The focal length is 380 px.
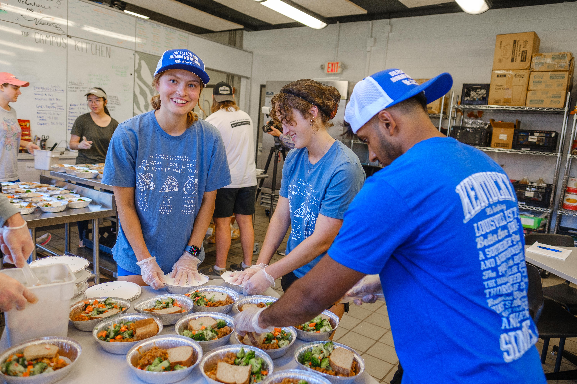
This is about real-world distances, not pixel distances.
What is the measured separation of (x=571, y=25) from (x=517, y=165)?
1798 millimetres

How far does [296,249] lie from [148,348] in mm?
648

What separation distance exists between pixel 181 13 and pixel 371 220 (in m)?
6.51

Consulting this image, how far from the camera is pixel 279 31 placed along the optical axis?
280 inches

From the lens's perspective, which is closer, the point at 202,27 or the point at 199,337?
the point at 199,337

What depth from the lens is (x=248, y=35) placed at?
24.8ft

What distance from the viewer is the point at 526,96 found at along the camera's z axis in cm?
445

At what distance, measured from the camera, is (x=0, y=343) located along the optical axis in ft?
3.59

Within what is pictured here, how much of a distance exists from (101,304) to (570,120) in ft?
18.5

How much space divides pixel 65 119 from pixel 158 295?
4.43m

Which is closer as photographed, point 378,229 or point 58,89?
point 378,229

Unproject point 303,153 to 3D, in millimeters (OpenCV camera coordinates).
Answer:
(68, -177, 1722)

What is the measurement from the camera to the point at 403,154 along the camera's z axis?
0.84 m

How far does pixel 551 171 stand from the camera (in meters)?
4.84

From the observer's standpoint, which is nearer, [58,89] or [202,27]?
[58,89]

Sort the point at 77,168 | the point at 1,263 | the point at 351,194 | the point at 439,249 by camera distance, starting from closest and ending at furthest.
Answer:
the point at 439,249
the point at 351,194
the point at 1,263
the point at 77,168

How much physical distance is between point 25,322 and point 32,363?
5.1 inches

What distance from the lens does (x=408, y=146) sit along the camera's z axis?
2.93ft

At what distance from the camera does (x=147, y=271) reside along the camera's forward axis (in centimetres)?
156

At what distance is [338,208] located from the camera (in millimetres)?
1477

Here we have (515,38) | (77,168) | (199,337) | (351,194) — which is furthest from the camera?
(515,38)

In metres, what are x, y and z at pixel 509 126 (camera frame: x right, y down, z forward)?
(2.72, -0.81, 4.62)

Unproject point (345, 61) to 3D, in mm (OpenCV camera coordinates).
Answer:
(991, -2255, 6465)
